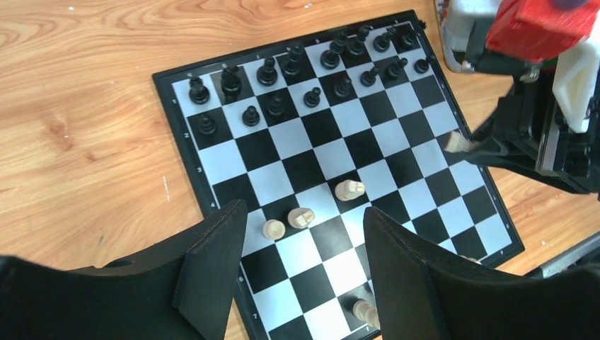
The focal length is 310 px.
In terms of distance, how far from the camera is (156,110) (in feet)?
0.890

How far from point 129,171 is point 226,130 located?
0.089m

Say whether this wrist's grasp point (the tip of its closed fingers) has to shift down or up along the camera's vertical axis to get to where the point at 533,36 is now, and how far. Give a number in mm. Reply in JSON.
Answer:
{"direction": "up", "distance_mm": 55}

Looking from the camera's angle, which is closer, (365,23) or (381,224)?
(381,224)

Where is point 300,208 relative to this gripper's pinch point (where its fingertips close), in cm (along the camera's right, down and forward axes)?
(-0.3, 1.0, 10.0)

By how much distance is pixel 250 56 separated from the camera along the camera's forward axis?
28.3cm

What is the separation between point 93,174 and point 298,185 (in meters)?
0.171

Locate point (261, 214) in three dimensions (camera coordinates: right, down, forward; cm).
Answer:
(-3.7, 3.5, 25.9)

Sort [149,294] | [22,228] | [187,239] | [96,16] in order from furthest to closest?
[96,16]
[22,228]
[187,239]
[149,294]

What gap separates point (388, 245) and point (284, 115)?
0.198 meters

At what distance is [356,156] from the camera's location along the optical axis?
0.940 ft

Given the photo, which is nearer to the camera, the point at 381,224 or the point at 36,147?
the point at 381,224

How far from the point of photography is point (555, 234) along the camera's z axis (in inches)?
13.42

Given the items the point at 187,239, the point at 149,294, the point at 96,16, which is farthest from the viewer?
the point at 96,16

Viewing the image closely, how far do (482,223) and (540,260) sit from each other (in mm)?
96

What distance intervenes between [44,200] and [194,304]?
0.239 meters

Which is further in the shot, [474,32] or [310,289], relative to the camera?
[310,289]

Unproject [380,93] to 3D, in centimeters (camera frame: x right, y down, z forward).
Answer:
(7.5, -8.0, 30.5)

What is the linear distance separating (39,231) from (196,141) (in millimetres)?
138

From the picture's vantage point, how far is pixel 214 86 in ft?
0.886

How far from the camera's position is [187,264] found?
7.7 cm

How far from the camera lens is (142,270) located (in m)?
0.063

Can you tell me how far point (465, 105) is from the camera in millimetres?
345

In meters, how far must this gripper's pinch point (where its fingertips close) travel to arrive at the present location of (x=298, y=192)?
0.120

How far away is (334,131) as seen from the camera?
0.940 ft

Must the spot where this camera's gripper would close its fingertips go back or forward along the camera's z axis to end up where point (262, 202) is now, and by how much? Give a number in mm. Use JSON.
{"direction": "forward", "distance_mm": 112}

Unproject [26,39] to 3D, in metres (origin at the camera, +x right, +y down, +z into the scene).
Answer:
(-0.238, -0.114, 0.258)
